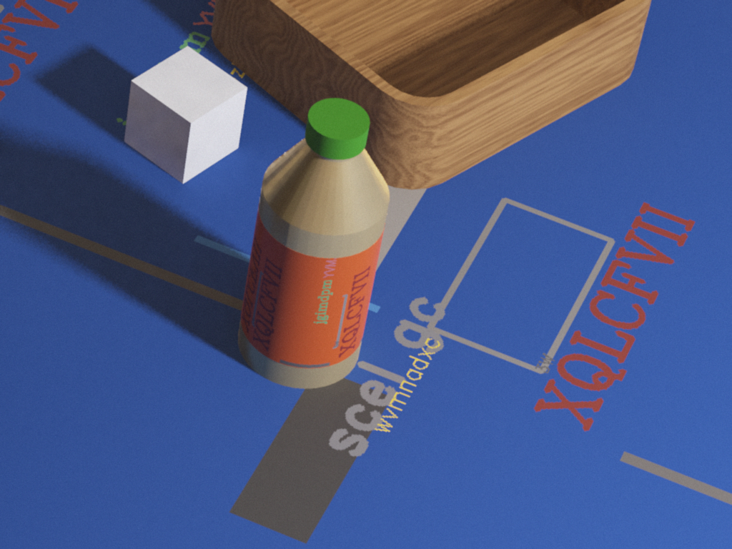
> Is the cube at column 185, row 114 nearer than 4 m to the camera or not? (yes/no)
yes
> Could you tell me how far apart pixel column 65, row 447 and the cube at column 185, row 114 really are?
approximately 0.21 m
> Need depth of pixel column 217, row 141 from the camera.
approximately 1.72 m
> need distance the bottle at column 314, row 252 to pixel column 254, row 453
approximately 0.11 m
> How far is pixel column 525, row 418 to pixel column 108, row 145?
approximately 0.28 m
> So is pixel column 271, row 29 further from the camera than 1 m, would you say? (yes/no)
yes
